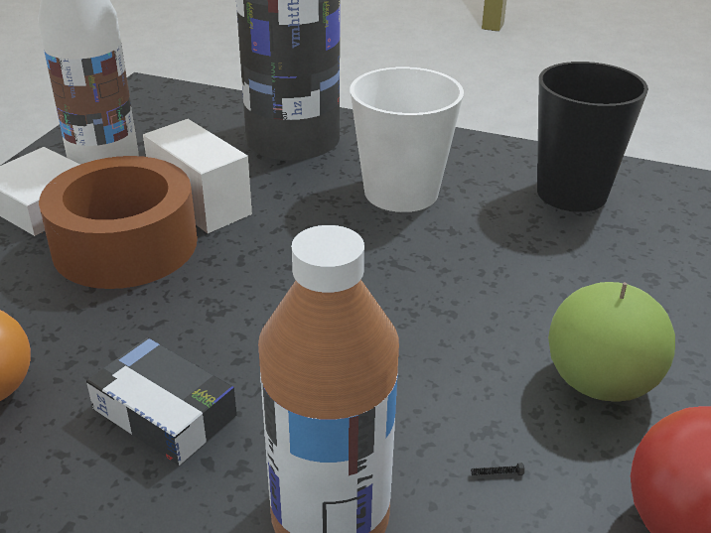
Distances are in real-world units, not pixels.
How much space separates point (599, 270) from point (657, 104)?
2096 mm

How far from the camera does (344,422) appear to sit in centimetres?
36.5

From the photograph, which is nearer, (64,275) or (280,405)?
(280,405)

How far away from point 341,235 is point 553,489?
0.682ft

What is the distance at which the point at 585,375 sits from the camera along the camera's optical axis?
0.488 metres

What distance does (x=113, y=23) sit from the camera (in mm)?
653

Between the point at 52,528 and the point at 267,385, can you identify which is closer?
the point at 267,385

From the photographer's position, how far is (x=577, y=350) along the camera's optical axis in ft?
1.597

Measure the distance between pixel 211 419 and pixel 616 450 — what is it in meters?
0.233

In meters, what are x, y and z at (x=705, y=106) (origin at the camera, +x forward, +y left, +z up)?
(2.523, -1.044, 0.477)

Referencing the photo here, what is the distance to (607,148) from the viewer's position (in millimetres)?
649

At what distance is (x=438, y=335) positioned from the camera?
1.852ft

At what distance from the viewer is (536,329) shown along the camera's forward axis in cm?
57.1

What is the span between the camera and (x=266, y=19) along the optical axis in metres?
0.681

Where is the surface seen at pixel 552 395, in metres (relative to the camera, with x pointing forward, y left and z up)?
(0.521, -0.121, -0.079)

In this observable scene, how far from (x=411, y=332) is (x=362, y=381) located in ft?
0.702

